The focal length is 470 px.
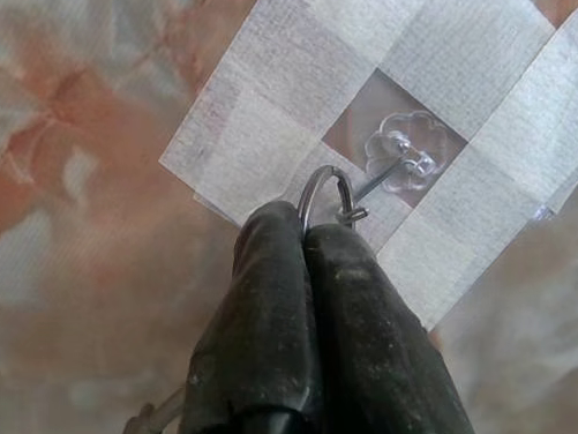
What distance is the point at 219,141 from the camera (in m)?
0.118

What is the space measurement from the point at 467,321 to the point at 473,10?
0.284ft

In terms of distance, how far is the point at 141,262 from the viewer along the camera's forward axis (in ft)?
0.399

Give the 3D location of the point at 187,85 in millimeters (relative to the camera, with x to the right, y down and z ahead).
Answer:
(-25, -32, 113)

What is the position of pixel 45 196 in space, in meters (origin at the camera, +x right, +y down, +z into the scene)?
(-0.061, -0.005, 0.114)

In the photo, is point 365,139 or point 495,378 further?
point 495,378

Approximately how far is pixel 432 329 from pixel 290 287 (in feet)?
0.300

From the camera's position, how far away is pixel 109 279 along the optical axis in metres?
0.123

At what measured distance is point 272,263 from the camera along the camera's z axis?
74 mm

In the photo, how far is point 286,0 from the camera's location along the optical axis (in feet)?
0.364

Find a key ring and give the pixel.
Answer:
(325,188)

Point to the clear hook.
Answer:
(406, 156)

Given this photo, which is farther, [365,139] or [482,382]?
[482,382]

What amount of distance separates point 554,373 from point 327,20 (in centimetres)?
13.3

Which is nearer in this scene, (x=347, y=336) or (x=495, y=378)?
(x=347, y=336)

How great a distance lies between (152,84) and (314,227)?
52 millimetres

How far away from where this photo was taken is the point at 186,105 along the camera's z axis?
0.114m

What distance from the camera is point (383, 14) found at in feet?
0.374

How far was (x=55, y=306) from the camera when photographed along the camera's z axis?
0.405 ft
